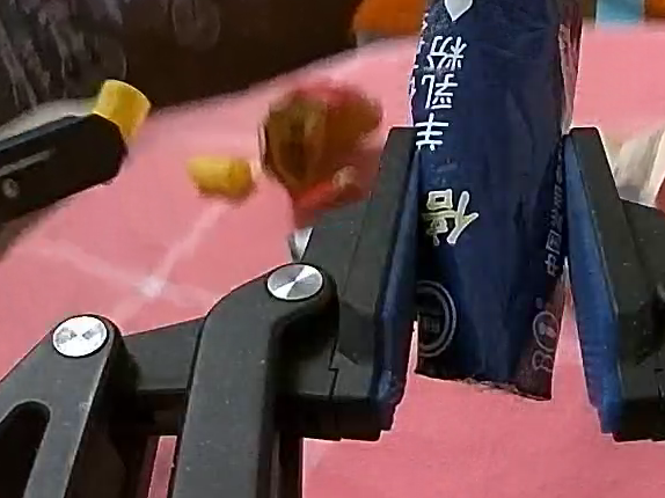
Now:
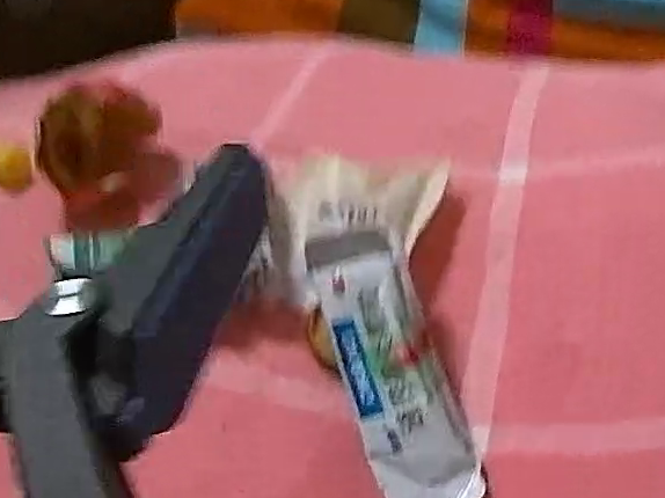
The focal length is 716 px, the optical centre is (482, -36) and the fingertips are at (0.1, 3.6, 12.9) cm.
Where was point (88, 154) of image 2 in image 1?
[311, 155]
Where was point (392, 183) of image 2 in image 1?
[626, 145]
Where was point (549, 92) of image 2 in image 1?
out of view
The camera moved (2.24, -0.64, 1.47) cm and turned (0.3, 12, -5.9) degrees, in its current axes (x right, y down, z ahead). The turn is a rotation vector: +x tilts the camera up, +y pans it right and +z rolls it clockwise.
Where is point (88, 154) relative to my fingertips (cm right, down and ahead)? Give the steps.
Match in image 1: (311, 155)
Lens distortion: too large to triangulate
Depth ≈ 24.7 cm
Right of the camera ≈ -15.7 cm
Down from the camera ≈ 7.6 cm
Offset = (right, down, depth) - fingertips = (-15.7, 7.6, 24.7) - (0.1, 3.6, 12.9) = (-15.8, 4.0, 11.8) cm
Between the fingers? no
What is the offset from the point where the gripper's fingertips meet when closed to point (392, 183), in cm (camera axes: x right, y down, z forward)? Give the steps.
Match in image 1: (626, 145)
Lens distortion: too large to triangulate
Depth ≈ 22.8 cm
Right of the camera ≈ -3.0 cm
Down from the camera ≈ 7.3 cm
Offset = (right, down, depth) - fingertips = (-3.0, 7.3, 22.8) - (0.1, 3.6, 12.9) = (-3.1, 3.7, 9.9) cm
Between the fingers? no
